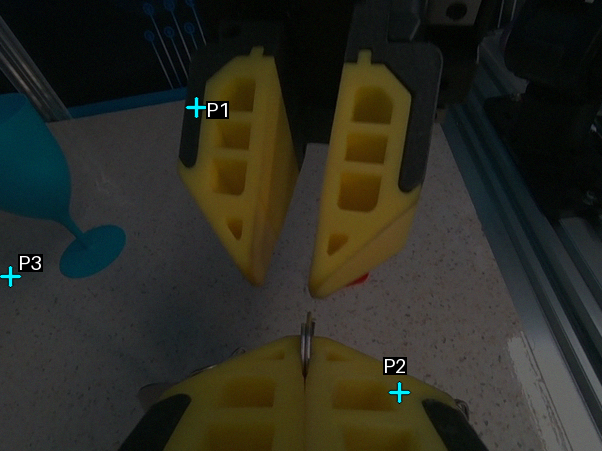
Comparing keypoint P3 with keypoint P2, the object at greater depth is keypoint P3.
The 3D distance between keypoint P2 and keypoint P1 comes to 90 millimeters.
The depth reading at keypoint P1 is 106 millimeters.
